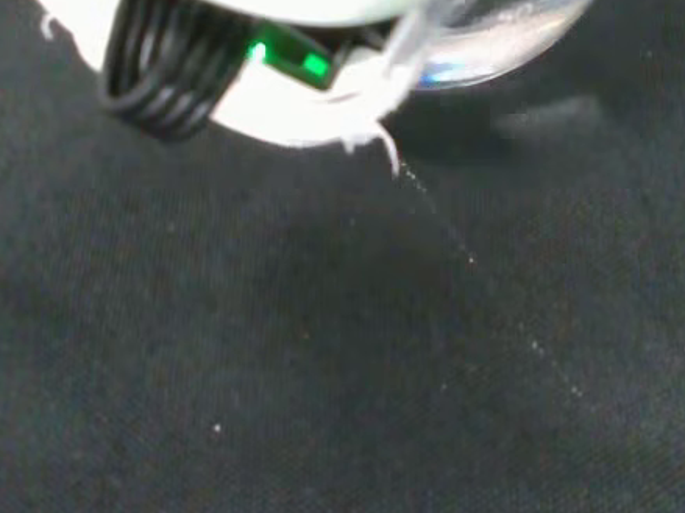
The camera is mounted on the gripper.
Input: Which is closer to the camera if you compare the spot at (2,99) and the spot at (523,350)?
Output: The spot at (523,350).
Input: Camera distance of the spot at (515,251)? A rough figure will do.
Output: 14 centimetres.
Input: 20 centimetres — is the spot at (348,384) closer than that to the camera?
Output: Yes.
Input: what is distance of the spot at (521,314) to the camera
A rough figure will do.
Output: 13 centimetres.
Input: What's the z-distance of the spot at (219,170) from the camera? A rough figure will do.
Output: 14 centimetres.
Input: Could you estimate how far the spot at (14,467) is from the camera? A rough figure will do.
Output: 12 centimetres.
